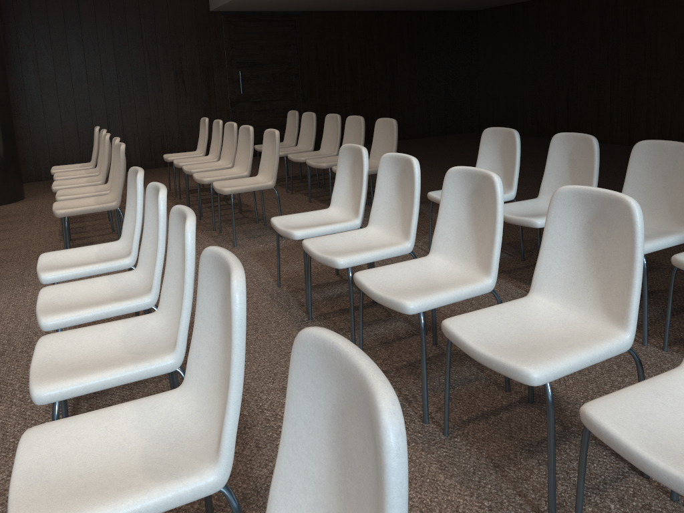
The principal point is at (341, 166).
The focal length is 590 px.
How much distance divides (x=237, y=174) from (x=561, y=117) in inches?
266

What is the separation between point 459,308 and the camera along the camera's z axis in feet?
10.7

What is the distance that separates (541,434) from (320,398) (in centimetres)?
145

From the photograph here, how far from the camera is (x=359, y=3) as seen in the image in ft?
31.5

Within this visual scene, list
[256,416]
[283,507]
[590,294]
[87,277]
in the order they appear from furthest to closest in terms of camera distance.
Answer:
[87,277] > [256,416] > [590,294] > [283,507]

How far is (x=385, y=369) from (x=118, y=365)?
125 cm

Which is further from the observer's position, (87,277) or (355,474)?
(87,277)

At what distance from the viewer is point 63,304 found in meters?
2.40

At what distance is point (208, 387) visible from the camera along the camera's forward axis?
5.12ft

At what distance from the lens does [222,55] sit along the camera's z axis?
9.69 m

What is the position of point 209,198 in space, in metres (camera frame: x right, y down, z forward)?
(-1.53, 0.38, 6.74)

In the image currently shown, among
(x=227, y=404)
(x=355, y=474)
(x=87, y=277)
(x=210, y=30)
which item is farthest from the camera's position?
(x=210, y=30)

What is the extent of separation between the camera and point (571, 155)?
11.9ft

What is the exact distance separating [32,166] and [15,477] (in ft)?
27.2

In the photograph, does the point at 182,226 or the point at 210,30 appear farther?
the point at 210,30

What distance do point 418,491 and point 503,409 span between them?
58 cm

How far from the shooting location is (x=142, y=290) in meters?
2.51

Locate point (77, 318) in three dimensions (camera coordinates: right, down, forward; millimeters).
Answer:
(-1020, 589, 2254)

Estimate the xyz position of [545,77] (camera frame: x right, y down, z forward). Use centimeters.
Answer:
(362, -157, 1042)

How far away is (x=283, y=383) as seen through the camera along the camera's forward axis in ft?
8.44

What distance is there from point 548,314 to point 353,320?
100 centimetres

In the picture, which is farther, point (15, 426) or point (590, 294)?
point (15, 426)

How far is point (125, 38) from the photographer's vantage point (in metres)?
8.99
